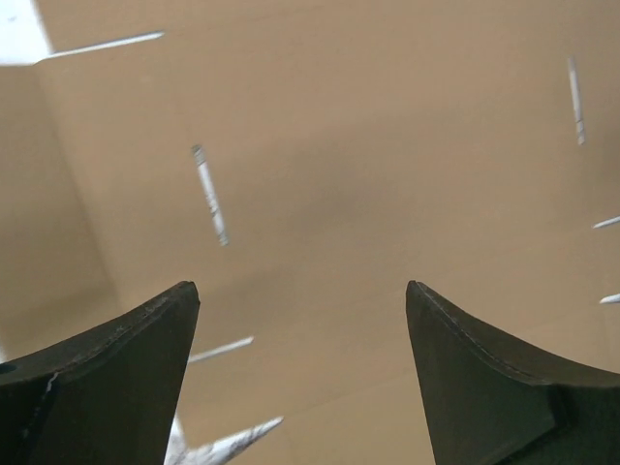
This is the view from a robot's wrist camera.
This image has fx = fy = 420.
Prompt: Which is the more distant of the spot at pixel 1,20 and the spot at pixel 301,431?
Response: spot at pixel 301,431

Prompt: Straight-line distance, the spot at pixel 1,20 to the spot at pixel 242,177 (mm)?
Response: 144

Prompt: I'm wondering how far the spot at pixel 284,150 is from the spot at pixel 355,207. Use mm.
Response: 56

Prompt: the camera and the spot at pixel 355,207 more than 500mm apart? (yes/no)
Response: no

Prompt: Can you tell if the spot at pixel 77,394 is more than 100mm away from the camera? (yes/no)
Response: no

